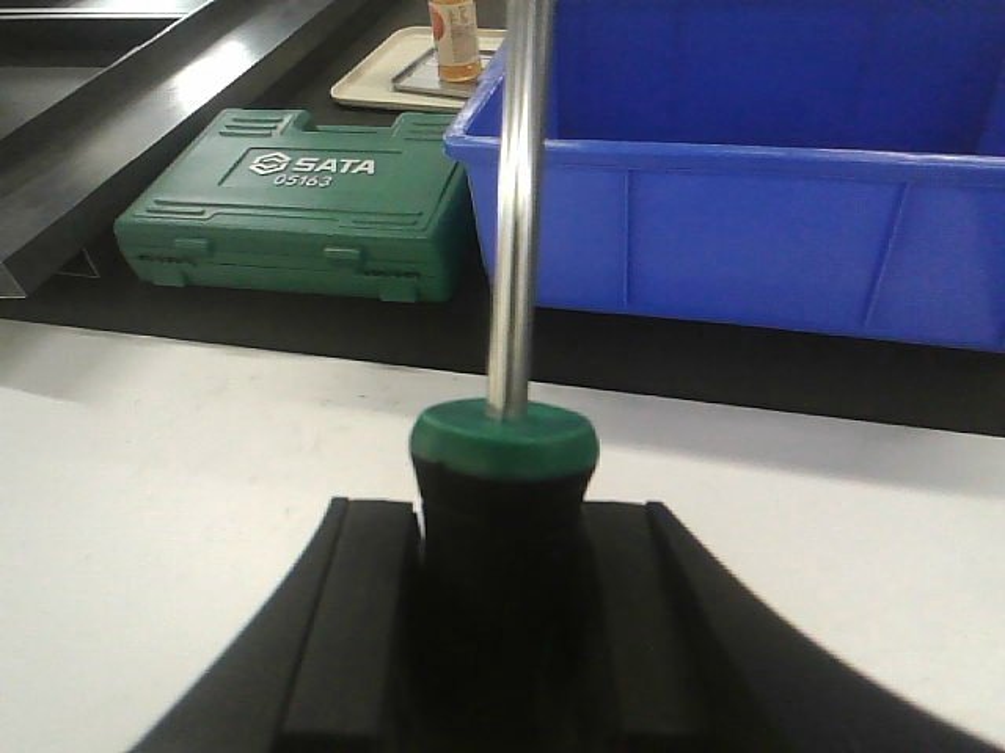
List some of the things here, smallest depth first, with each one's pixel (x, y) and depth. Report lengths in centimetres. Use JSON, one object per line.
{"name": "blue plastic bin", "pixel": [836, 167], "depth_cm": 54.0}
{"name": "green plastic tool case", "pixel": [264, 200], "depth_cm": 77.2}
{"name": "small orange bottle", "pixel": [454, 22], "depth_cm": 104.8}
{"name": "beige tray", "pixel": [368, 83], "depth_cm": 112.3}

